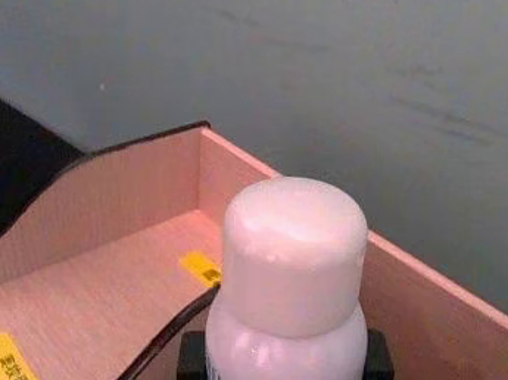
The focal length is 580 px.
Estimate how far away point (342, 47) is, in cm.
33.2
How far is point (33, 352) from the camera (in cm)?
24.8
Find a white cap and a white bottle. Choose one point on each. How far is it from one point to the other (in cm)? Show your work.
White cap: pixel (293, 231), depth ≈ 12.5 cm
White bottle: pixel (286, 330), depth ≈ 13.0 cm
Difference across the image ≈ 2.3 cm
Depth difference = 13.0 - 12.5 = 0.5 cm
Distance = sqrt(difference across the image^2 + depth difference^2) = sqrt(2.3^2 + 0.5^2) = 2.4 cm
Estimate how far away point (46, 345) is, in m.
0.252
